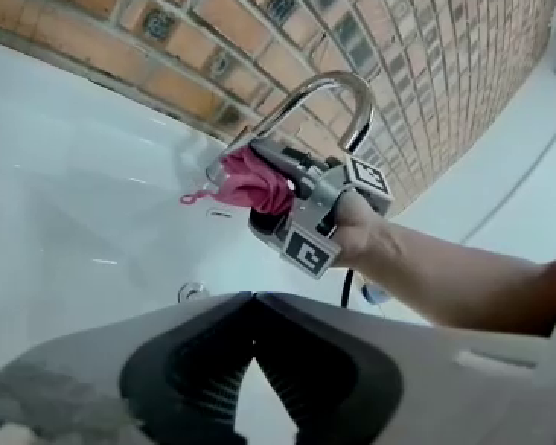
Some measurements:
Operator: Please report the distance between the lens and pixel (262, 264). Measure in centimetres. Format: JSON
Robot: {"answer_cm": 45.3}
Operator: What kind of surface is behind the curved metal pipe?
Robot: A brown tiled wall
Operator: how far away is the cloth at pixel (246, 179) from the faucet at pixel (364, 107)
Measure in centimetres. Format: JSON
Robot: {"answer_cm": 15.2}
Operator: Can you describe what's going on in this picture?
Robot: A person's arm reaches in from the right with a hand-held gripper that is holding a bunched pink cloth over a white basin. A shiny curved metal faucet stands nearby, in front of a wall of brown tiles. The dark fingers of another gripper show at the bottom edge of the view.
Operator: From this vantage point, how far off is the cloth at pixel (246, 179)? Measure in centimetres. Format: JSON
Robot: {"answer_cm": 25.5}
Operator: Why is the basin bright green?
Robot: The basin isn't green; it is white.
